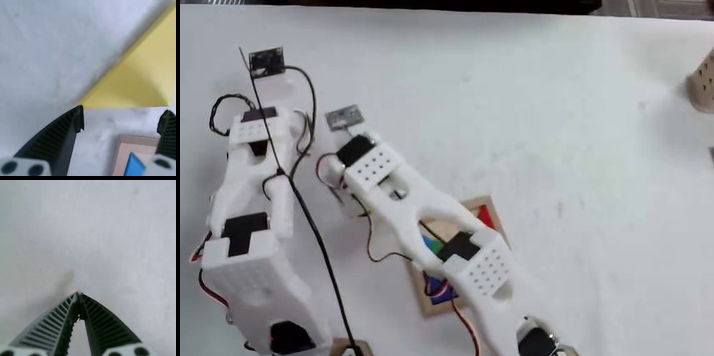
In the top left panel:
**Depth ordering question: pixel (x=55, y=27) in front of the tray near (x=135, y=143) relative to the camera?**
Yes.

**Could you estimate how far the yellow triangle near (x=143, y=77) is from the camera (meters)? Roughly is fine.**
0.14 meters.

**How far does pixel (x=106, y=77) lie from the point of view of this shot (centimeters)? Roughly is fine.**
15 centimeters.

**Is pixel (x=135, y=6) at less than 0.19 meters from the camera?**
Yes.

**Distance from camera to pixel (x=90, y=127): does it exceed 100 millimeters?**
Yes.

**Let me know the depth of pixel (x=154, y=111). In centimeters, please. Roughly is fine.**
16 centimeters.

